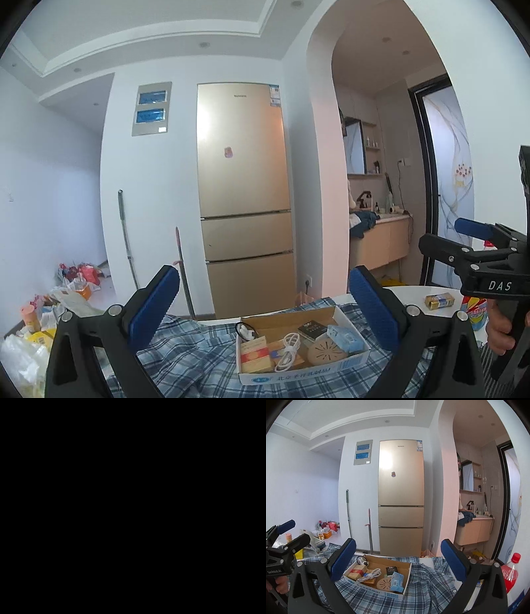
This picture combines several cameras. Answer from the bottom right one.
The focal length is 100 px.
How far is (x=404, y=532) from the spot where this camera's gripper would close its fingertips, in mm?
1061

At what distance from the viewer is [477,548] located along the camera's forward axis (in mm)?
1607

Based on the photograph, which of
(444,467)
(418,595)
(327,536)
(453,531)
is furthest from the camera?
(327,536)

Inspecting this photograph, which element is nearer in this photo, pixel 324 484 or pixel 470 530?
pixel 470 530

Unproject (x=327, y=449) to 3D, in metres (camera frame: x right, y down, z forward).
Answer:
(-2.027, -1.737, 2.001)

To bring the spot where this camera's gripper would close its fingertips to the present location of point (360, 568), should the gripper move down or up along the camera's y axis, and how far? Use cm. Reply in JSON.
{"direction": "down", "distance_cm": 20.9}

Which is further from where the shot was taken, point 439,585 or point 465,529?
point 465,529

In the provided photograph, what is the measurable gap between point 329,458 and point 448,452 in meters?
3.499

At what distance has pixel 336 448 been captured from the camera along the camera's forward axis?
2.067 meters

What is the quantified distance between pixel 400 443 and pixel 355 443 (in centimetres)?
110.6

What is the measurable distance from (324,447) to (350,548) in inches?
122.85

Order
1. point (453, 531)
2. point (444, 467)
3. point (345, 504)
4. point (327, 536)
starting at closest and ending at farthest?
point (444, 467) → point (453, 531) → point (345, 504) → point (327, 536)

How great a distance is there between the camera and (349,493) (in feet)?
5.498

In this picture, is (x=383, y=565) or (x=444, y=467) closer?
(x=383, y=565)

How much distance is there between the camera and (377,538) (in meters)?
1.746

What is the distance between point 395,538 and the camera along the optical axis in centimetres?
118.1

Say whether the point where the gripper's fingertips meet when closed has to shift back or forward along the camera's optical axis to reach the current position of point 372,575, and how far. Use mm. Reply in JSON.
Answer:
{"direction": "forward", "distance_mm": 193}

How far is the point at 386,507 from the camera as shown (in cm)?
114.6

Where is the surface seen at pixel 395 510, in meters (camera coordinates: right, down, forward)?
(-0.031, 0.008, 1.144)

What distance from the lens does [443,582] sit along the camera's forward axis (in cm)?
28.0

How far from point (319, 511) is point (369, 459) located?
7.595ft

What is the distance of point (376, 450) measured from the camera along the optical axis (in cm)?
155.3

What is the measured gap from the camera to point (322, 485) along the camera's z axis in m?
2.502

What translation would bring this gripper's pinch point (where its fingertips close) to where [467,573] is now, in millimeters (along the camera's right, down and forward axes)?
(54, 14, -75)

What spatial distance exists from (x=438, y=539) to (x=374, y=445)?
1.869 m

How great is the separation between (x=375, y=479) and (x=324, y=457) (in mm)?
2414

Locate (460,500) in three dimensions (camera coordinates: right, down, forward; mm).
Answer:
(852, -134, 1190)
